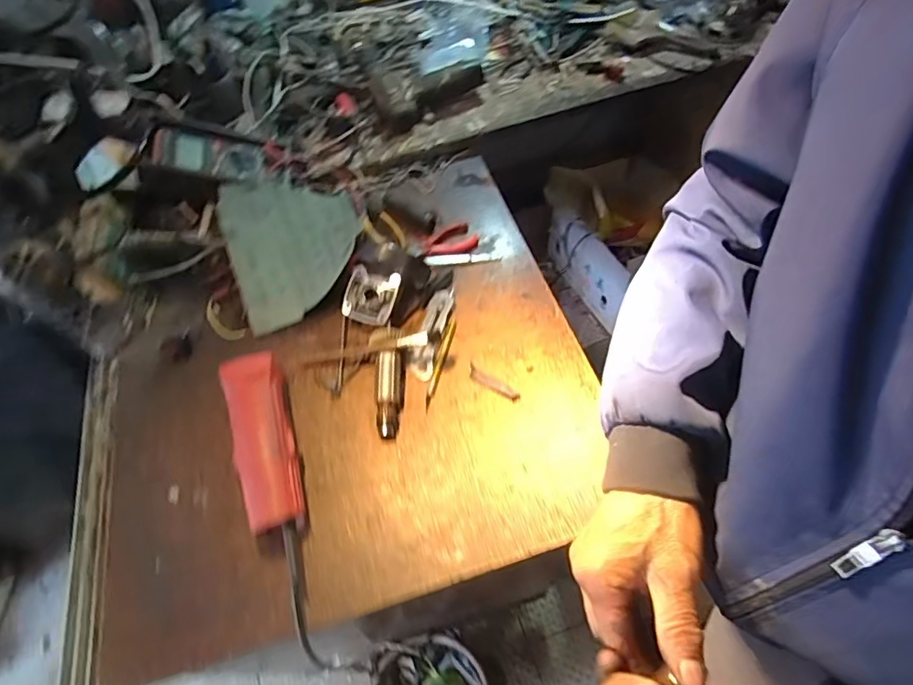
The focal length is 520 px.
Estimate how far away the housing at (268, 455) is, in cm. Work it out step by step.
Edge pixels: (246, 354), (280, 527)
Real size across the line of sight ≈ 19.4 cm
Size in the image = √((280 - 246)² + (527 - 354)²) = 176 px
Distance from the camera = focal length · real size / size in the image = 520 · 19.4 / 176 = 57.3 cm
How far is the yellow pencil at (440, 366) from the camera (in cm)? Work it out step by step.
Edge pixels: (455, 313), (424, 408)
Real size across the line of sight ≈ 12.7 cm
Size in the image = √((455 - 424)² + (408 - 313)²) = 100 px
Distance from the camera = focal length · real size / size in the image = 520 · 12.7 / 100 = 66.0 cm
